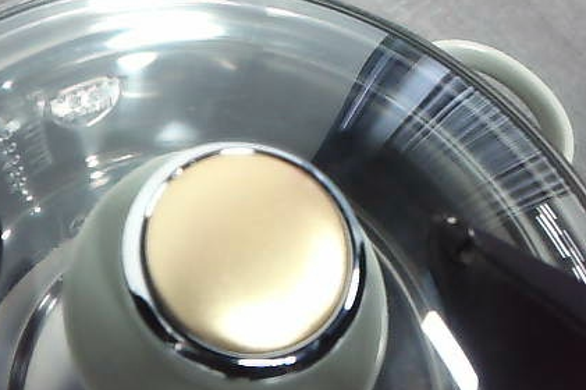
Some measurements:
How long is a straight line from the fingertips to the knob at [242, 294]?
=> 1.7 cm.
